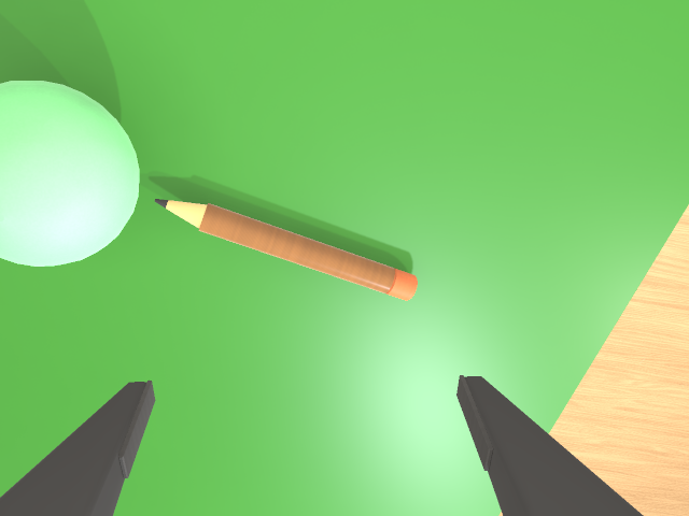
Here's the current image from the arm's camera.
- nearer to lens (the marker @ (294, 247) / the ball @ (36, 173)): the ball
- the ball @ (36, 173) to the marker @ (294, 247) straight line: 108 mm
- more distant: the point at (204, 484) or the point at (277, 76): the point at (204, 484)
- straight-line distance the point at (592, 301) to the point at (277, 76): 190 mm
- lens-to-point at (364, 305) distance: 272 mm
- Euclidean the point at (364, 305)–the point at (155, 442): 156 mm
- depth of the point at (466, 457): 336 mm
